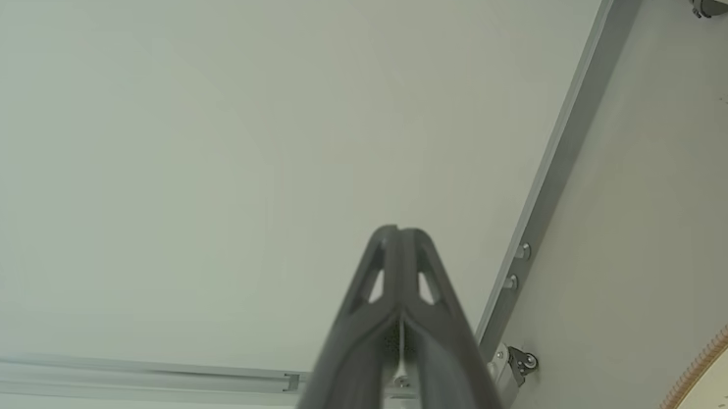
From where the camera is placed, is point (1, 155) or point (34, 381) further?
point (34, 381)

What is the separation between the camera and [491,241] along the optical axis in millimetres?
980

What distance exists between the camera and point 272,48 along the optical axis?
2.513 feet

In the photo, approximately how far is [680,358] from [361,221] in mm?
556

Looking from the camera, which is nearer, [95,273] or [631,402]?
[631,402]

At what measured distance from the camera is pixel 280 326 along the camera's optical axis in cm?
105.3

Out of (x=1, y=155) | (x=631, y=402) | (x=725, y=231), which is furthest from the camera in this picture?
(x=1, y=155)

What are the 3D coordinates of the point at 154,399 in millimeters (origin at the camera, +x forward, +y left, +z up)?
(970, 417, -390)

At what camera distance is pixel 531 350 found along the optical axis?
0.999 meters

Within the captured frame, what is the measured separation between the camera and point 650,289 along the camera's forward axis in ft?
2.252

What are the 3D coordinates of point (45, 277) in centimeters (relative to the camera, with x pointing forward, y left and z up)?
(94.5, 61.6, -14.1)

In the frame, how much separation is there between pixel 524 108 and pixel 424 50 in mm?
210

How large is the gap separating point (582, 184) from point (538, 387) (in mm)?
417

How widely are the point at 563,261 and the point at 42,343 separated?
3.557 ft

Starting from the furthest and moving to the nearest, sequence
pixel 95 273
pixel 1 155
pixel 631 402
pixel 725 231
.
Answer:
pixel 95 273, pixel 1 155, pixel 631 402, pixel 725 231

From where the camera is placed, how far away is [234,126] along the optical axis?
82.3 cm

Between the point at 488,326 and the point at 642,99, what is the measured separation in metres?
0.600

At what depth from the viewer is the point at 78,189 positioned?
85.9cm

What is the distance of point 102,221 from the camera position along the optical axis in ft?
2.925

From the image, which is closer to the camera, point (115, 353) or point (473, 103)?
point (473, 103)

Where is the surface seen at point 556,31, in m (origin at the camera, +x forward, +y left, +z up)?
(0.775, -0.317, 0.284)

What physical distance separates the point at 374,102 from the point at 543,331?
1.869 ft

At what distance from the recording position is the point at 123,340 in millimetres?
1038
